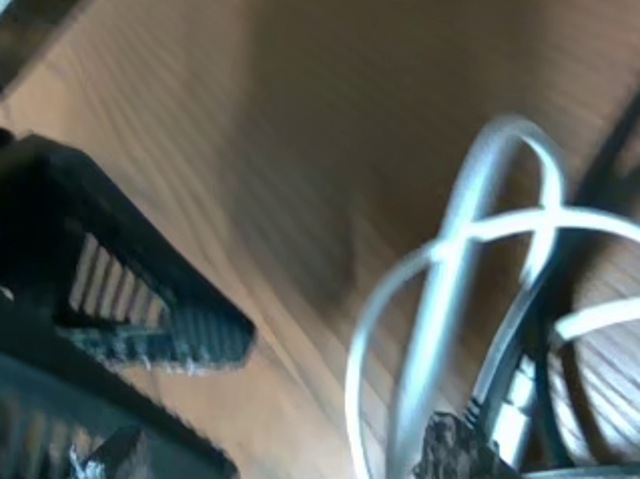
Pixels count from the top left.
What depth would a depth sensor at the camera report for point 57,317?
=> about 192 millimetres
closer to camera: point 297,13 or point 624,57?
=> point 624,57
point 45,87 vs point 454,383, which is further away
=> point 45,87
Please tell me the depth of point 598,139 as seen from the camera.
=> about 157 millimetres
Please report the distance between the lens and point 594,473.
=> about 145 millimetres
